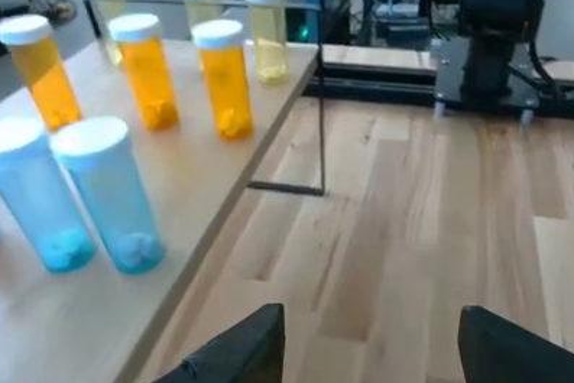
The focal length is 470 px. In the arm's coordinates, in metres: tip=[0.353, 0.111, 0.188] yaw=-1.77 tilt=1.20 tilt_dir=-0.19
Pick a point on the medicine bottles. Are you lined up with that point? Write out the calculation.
Medicine bottles: pixel (70, 198)
Going straight down, the gripper lands: below the image
Offset right in the image ≈ -0.122 m
Offset up in the image ≈ 0.088 m
Image right, in the arm's axes = (cos(yaw), sin(yaw)) = (cos(-1.77), sin(-1.77)) = (-0.198, -0.980)
Image up, in the arm's axes = (-sin(yaw), cos(yaw)) = (0.980, -0.198)
Move = offset right * image right + offset up * image up = -0.122 * (-0.198, -0.980) + 0.088 * (0.980, -0.198) = (0.110, 0.102) m
Goal = tip + move = (0.353, 0.111) + (0.110, 0.102) = (0.463, 0.213) m
Distance to move = sqrt(0.110^2 + 0.102^2) = 0.150 m
Lined up (within 0.02 m)? 0.150 >= 0.02, so no
